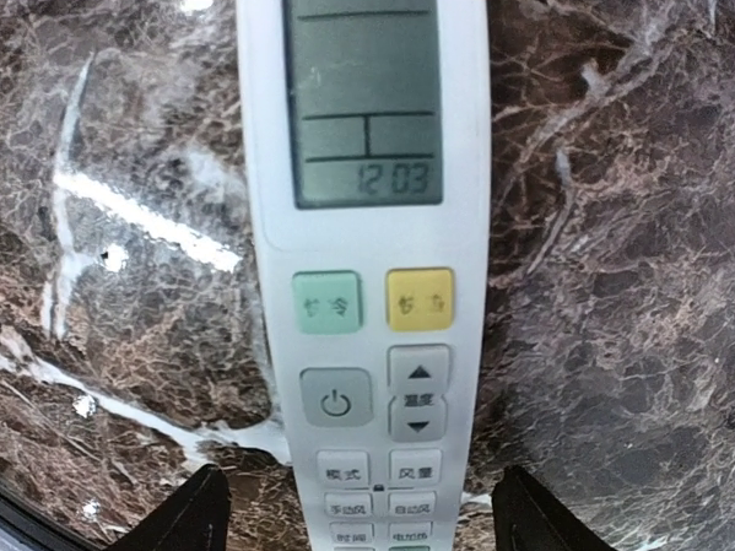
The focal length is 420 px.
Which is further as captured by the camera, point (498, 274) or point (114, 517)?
point (114, 517)

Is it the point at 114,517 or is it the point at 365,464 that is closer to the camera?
the point at 365,464

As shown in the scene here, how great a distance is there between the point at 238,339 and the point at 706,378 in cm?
12.8

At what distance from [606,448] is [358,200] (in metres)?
0.101

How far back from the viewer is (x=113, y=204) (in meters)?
0.079

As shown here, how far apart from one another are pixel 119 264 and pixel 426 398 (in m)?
0.071

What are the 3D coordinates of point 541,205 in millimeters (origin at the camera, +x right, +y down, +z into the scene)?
(34, -14, 77)

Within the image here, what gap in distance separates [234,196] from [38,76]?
2.29 inches

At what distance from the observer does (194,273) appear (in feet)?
0.275

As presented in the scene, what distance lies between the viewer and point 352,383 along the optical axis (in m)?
0.068

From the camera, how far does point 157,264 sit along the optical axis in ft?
0.273

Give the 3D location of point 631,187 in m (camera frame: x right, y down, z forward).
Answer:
(0.055, -0.019, 0.075)

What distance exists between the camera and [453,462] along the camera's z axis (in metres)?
0.075

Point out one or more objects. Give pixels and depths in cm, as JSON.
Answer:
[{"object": "white remote control", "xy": [363, 227], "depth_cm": 6.0}]

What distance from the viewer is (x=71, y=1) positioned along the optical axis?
0.203 feet

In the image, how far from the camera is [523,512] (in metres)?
0.075

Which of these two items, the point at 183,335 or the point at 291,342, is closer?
the point at 291,342

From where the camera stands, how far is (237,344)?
0.294ft
